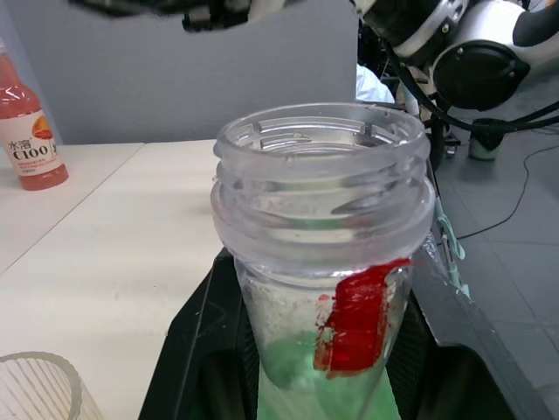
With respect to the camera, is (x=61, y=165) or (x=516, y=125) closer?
(x=516, y=125)

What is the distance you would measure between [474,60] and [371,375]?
257 mm

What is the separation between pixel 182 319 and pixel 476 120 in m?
0.301

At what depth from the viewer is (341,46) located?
57.4 centimetres

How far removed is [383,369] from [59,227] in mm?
440

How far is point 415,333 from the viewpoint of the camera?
0.060 metres

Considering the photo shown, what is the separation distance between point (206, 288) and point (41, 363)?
0.398 feet

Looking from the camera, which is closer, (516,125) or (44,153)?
(516,125)

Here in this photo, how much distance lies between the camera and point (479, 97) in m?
0.259

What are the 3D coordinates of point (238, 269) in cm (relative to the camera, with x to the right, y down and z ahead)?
(-0.7, 1.2, 6.6)

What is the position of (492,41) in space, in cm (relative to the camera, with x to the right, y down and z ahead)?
(14.9, -11.5, 23.4)

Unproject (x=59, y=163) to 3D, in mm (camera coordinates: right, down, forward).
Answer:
(-327, -68, 512)

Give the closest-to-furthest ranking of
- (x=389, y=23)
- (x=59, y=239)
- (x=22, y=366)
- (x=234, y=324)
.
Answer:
(x=234, y=324), (x=22, y=366), (x=389, y=23), (x=59, y=239)

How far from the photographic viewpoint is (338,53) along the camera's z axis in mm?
581

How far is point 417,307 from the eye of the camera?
0.062 m

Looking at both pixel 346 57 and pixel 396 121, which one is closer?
pixel 396 121

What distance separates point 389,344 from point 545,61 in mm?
265

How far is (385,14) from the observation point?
0.779ft

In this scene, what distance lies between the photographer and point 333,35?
567 millimetres

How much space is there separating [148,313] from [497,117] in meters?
0.328

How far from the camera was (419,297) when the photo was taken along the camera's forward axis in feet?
0.206

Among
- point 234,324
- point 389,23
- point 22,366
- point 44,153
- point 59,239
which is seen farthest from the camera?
point 44,153

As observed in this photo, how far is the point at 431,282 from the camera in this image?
65 millimetres
